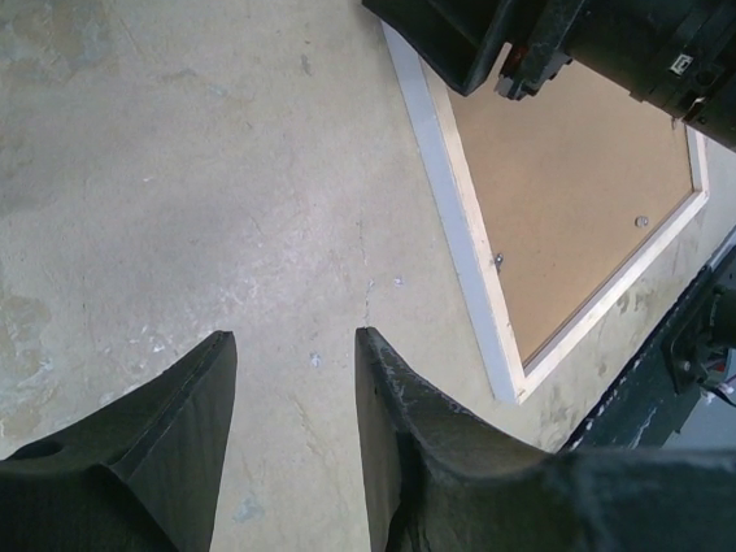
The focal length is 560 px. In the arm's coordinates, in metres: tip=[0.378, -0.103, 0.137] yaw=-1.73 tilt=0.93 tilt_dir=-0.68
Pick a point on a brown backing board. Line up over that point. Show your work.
Brown backing board: pixel (578, 159)
Where the gripper would land: (153, 287)
Error right in the image ≈ 0.324 m
Error up in the image ≈ 0.075 m
Image right, in the arm's axes = (cos(yaw), sin(yaw)) = (cos(-1.73), sin(-1.73)) = (-0.159, -0.987)
Image up, in the arm's axes = (-sin(yaw), cos(yaw)) = (0.987, -0.159)
Move = error right × image right + error up × image up = 0.324 × (-0.159, -0.987) + 0.075 × (0.987, -0.159) = (0.023, -0.332) m
Goal = tip + move = (0.378, -0.103) + (0.023, -0.332) = (0.401, -0.435) m
Length of the move = √(0.023² + (-0.332)²) = 0.333 m
Already lined up (within 0.02 m)? 0.333 ≥ 0.02, so no
